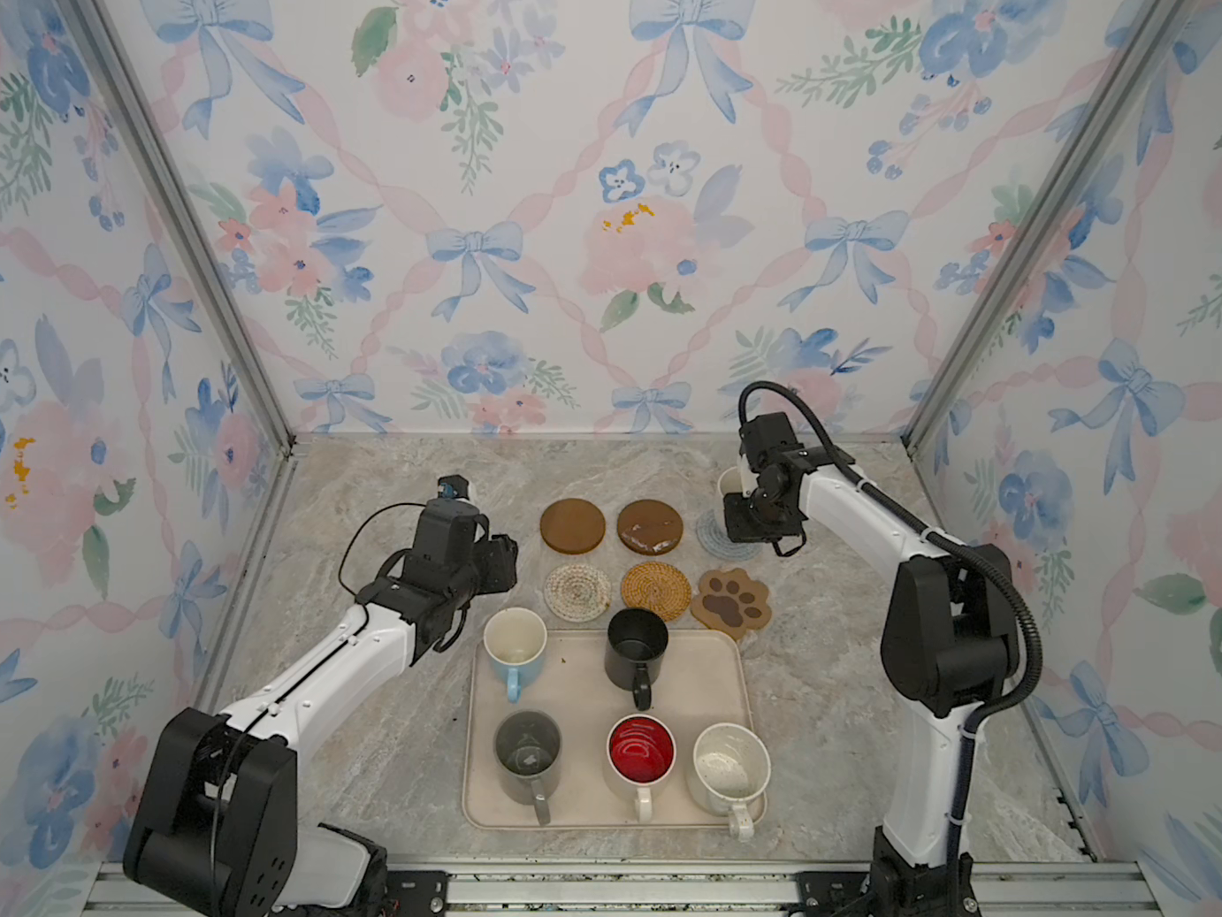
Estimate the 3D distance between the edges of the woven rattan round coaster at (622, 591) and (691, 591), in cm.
10.9
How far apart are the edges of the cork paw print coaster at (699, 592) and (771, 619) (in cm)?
11.2
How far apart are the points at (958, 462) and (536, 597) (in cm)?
76.9
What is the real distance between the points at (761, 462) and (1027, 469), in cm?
46.4
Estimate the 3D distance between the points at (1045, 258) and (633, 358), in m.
0.608
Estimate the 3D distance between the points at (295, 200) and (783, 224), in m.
0.693
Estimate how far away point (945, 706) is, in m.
0.572
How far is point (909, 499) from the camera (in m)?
1.147
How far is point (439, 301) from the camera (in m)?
1.046
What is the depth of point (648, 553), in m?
1.062
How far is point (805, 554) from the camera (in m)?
1.074
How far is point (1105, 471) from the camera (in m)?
0.832
